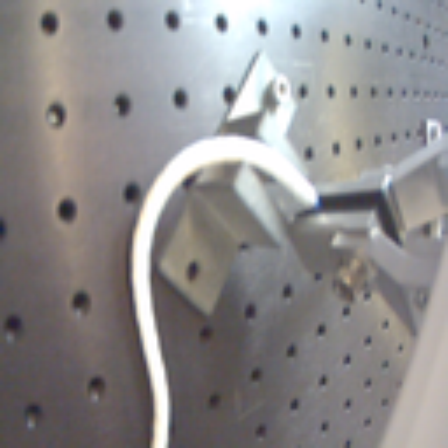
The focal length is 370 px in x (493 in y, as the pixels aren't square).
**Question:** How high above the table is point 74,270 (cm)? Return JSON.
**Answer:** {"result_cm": 0.0}

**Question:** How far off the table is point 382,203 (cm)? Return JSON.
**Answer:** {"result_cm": 6.3}

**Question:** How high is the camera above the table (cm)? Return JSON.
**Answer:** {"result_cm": 12.1}

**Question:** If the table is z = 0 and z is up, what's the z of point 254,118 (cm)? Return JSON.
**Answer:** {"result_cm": 2.2}

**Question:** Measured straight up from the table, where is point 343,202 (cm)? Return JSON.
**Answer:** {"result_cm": 4.7}

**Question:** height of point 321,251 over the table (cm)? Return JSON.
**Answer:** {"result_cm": 4.2}

